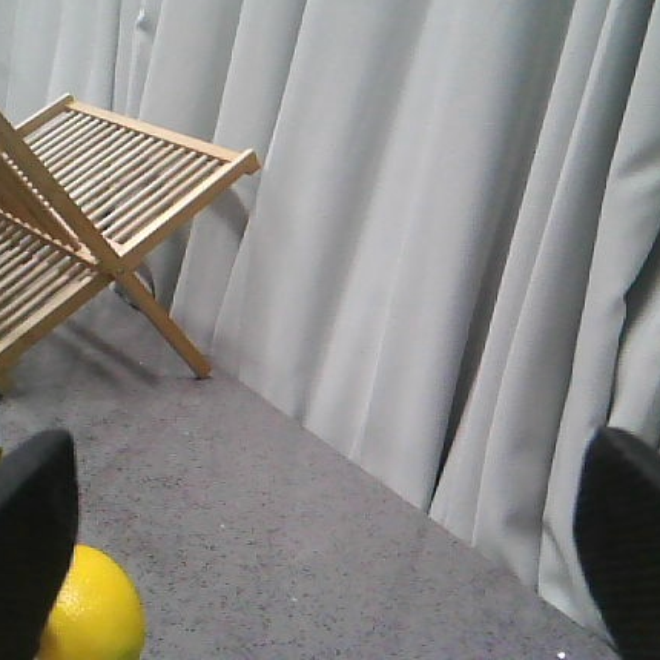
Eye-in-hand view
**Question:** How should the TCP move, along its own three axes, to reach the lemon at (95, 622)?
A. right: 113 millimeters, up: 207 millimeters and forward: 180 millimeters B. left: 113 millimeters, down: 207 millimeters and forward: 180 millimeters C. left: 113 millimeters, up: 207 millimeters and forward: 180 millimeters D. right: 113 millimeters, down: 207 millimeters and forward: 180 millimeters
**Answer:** B

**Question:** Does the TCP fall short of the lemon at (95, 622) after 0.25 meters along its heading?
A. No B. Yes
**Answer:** A

